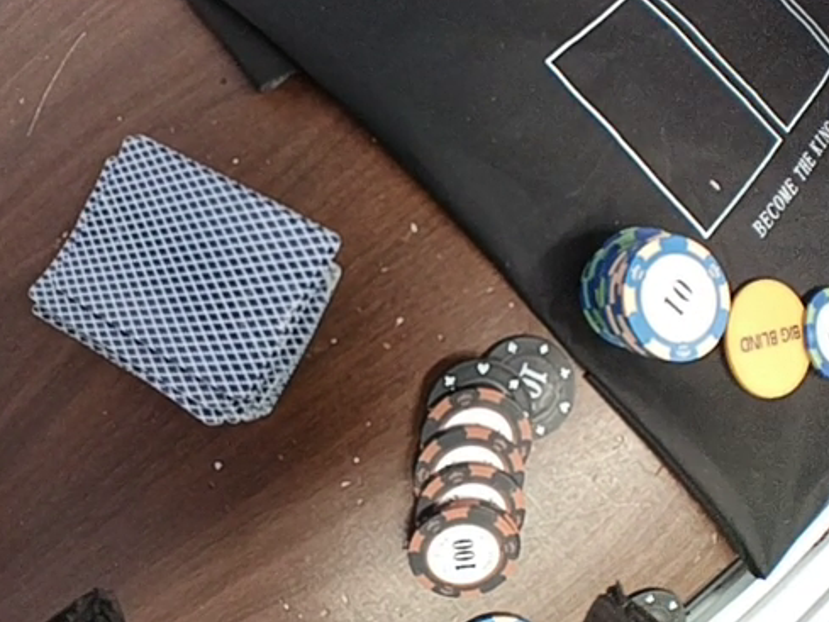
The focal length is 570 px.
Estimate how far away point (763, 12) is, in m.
0.196
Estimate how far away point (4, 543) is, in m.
0.214
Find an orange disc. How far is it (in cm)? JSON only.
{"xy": [765, 338], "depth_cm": 18.9}
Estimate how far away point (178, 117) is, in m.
0.214
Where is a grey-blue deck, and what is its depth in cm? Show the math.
Location: (189, 277)
Edge pixels: (136, 376), (243, 185)
Size in pixels = √((243 - 136)² + (376 - 185)²) = 219 px
Real size ≈ 7.2 cm
Distance = focal length × real size / size in pixels = 570 × 7.2 / 219 = 18.7 cm
